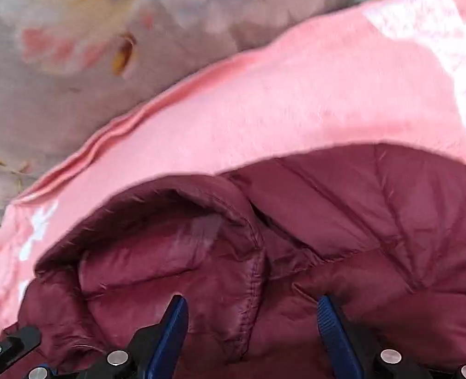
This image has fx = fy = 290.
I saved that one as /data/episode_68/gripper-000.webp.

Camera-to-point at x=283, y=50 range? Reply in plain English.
Estimated at 27.1 centimeters.
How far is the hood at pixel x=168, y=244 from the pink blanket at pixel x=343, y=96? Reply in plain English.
Straight line: 16.3 centimeters.
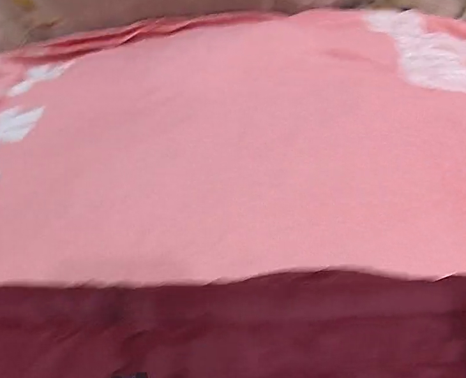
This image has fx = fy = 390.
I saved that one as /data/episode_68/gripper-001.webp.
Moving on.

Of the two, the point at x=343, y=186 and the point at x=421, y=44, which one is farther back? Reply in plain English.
That's the point at x=421, y=44.
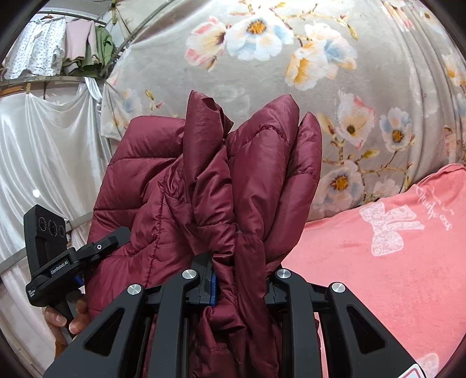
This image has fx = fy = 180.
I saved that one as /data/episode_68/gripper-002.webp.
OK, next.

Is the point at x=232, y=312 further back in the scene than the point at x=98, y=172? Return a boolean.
False
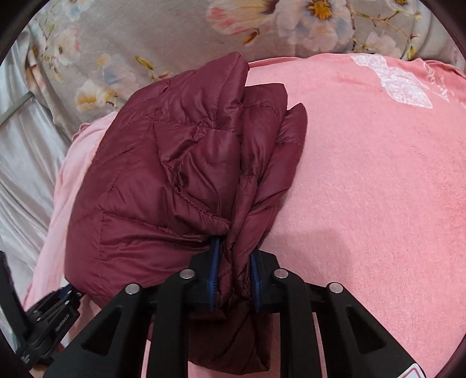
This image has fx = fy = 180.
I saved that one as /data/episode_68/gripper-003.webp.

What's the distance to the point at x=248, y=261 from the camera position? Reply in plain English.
9.7 centimeters, roughly.
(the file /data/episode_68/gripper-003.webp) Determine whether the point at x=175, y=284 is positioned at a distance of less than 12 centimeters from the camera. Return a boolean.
True
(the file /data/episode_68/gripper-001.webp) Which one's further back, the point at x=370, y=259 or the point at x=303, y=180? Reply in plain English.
The point at x=303, y=180 is more distant.
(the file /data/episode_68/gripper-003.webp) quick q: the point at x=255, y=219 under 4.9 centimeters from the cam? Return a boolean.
False
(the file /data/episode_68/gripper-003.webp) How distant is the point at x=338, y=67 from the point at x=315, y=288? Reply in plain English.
Approximately 40.3 centimeters.
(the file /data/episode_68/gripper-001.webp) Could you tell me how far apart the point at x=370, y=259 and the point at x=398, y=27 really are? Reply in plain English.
I'd say 48.0 centimeters.
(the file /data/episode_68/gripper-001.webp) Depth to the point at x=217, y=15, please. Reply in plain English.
Roughly 61.2 centimeters from the viewpoint.
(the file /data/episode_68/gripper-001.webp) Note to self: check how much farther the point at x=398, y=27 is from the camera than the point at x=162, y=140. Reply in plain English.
It's 17.9 centimeters farther away.
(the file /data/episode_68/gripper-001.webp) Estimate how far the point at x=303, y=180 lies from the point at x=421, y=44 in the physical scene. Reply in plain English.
Somewhere around 37.6 centimeters.
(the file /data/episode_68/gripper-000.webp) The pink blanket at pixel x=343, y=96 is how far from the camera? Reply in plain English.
About 19.2 centimeters.
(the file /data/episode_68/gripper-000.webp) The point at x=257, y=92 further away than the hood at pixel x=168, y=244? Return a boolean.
True
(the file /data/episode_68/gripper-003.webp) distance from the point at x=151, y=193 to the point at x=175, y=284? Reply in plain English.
5.2 centimeters
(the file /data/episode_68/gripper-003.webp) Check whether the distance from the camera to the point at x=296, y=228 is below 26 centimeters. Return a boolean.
True
